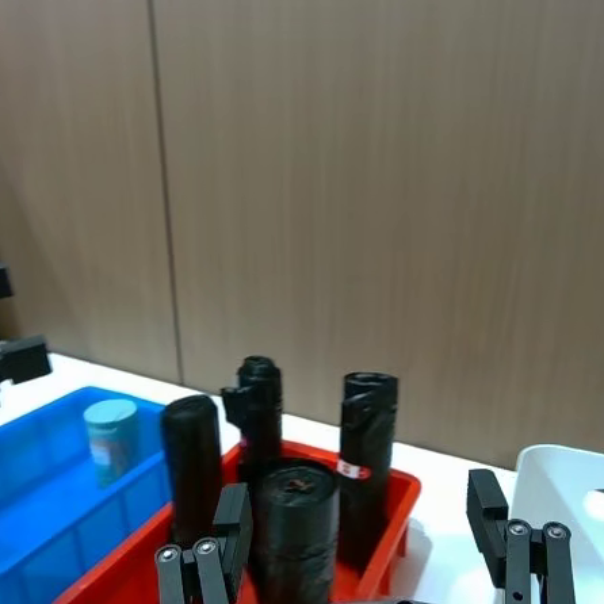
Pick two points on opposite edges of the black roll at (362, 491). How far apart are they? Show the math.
Physical span ≈ 16.6 cm
Endpoints: (356, 567), (372, 373)
Span in pixels = sqrt((372 - 356)^2 + (567 - 373)^2) = 195 px
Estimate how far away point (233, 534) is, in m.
0.14
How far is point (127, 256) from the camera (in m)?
0.73
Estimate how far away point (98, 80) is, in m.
0.66
